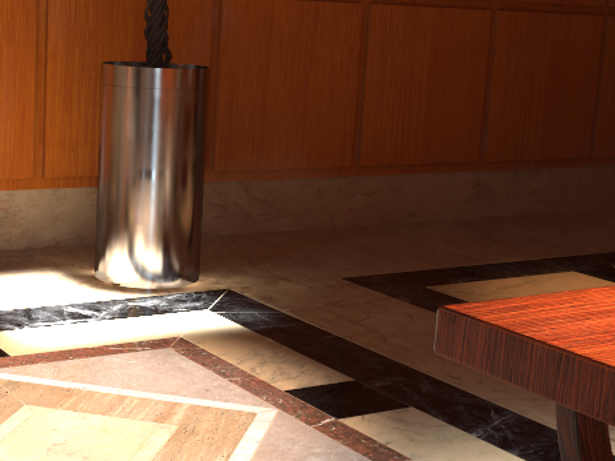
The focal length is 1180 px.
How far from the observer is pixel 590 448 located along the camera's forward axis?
6.51 ft

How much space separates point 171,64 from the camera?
174 inches

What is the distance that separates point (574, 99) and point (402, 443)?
386 cm

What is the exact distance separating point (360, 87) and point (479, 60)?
0.72 meters

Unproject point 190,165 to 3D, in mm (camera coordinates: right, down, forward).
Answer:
(-418, -230, 4184)

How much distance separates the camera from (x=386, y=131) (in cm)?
565

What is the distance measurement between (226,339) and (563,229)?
2.79m

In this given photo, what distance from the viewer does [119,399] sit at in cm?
302

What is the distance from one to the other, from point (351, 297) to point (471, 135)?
1.96 meters

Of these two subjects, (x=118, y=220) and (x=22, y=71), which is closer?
(x=118, y=220)

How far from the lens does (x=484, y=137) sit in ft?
19.9

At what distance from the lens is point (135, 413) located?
292 cm

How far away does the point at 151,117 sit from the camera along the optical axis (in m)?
4.08

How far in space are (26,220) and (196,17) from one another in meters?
1.11

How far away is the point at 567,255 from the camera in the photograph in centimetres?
532

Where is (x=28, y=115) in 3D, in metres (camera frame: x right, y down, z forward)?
(-1.10, -0.45, 4.57)

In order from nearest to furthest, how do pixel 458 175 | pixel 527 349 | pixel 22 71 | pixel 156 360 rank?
pixel 527 349 → pixel 156 360 → pixel 22 71 → pixel 458 175

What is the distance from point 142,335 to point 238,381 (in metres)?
0.50

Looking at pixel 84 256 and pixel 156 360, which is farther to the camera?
pixel 84 256

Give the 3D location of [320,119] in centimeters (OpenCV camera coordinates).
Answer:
(6, -51, 541)

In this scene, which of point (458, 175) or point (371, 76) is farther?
point (458, 175)

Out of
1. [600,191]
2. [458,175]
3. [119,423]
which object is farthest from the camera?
[600,191]

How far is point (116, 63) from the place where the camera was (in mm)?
4340
